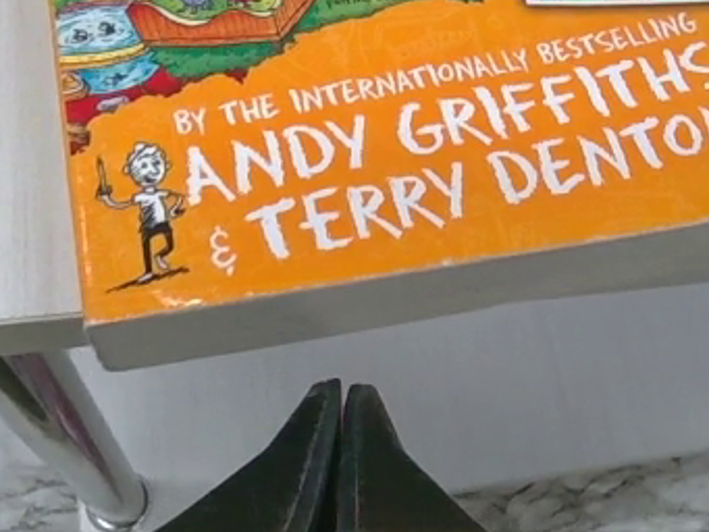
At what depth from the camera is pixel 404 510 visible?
0.281 ft

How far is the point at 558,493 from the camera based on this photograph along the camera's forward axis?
19.30 inches

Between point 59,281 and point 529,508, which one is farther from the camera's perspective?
point 529,508

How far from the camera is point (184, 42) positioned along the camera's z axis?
137mm

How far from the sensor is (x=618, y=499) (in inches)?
19.43

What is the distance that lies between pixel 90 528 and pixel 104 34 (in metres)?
0.371

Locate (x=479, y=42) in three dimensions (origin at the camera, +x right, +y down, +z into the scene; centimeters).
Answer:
(2.2, -3.9, 14.2)

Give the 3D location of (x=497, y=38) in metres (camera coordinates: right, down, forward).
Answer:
(0.025, -0.040, 0.143)

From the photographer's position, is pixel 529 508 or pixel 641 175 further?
pixel 529 508

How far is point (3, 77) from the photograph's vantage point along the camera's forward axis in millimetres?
153

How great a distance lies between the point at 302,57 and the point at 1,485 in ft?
1.300

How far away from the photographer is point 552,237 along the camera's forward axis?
127mm

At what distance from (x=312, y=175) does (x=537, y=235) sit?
36mm

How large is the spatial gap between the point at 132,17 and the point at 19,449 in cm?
38.3

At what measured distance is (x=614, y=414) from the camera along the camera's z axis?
0.449 m

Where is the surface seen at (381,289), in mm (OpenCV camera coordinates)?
(4, 4, 128)

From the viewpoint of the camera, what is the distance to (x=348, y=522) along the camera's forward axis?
8.3cm

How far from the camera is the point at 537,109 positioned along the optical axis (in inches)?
5.41

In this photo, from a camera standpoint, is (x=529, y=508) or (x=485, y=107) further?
(x=529, y=508)

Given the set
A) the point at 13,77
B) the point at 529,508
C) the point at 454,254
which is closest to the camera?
the point at 454,254

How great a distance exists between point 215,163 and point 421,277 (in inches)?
1.44

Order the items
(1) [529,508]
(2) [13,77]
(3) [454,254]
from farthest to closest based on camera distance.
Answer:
(1) [529,508], (2) [13,77], (3) [454,254]

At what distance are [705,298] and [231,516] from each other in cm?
46.4
